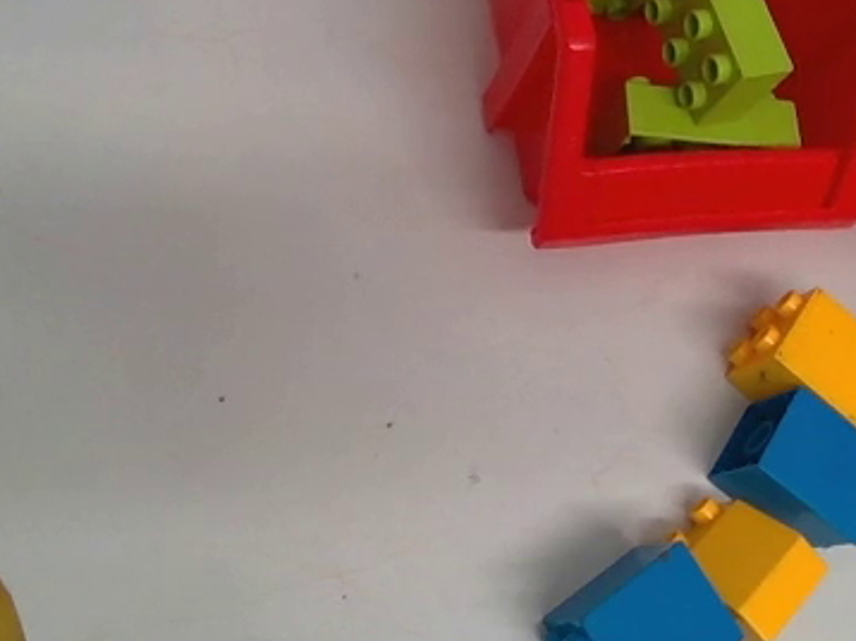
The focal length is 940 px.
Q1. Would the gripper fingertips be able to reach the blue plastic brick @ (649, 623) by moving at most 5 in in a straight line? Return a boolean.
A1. False

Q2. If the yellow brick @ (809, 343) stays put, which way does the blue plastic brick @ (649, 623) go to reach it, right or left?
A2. Right

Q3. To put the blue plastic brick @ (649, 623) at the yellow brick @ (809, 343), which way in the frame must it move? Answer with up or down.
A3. Up

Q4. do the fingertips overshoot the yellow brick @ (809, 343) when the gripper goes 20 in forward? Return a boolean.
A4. True

